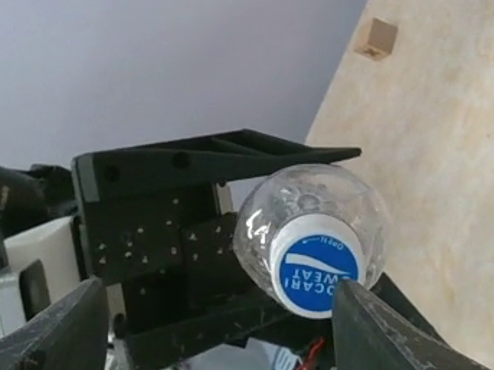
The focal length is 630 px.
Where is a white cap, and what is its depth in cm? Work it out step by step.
Location: (316, 254)
Edges: (278, 301), (347, 226)
Size in pixels = sqrt((347 - 278)^2 + (301 - 226)^2) = 102 px
Actual size: about 3.2 cm
Depth = focal length * actual size / size in pixels = 630 * 3.2 / 102 = 19.8 cm
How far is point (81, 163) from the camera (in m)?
0.275
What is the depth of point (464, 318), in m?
0.418
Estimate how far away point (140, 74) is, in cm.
79.6
